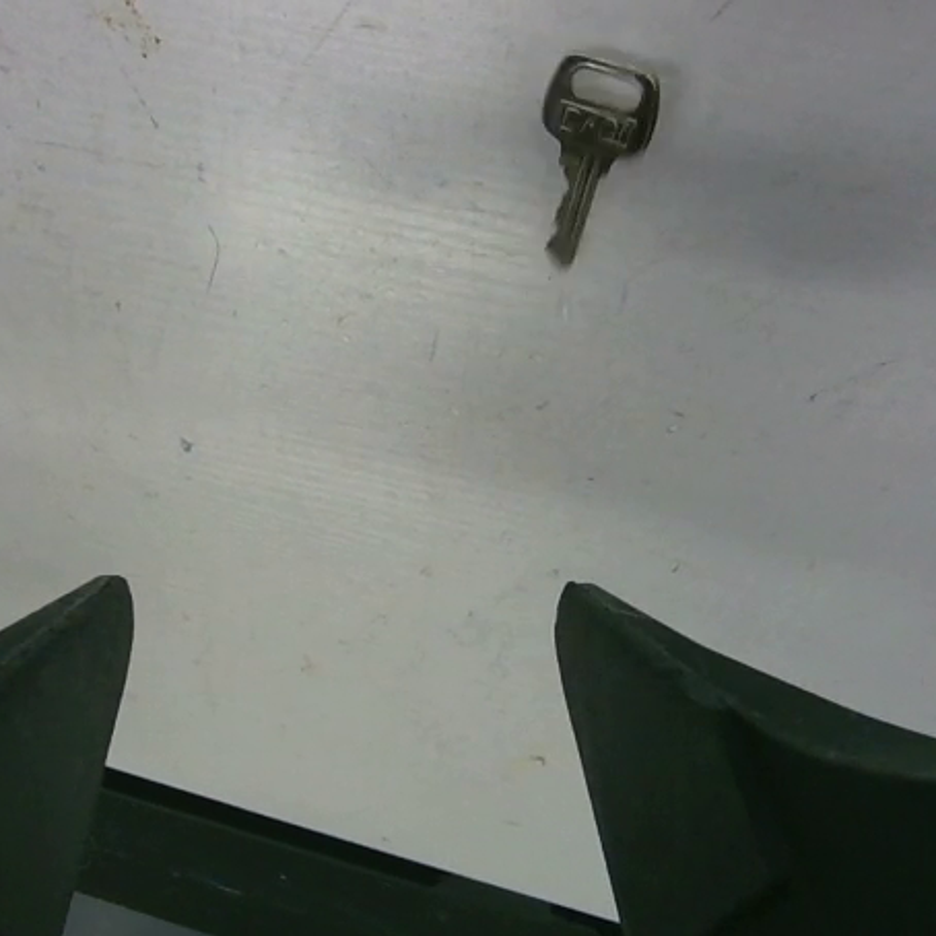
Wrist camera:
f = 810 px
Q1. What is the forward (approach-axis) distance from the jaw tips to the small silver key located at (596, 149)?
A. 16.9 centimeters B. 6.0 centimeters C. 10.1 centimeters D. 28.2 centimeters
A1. C.

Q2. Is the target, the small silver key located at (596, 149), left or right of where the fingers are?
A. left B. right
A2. B.

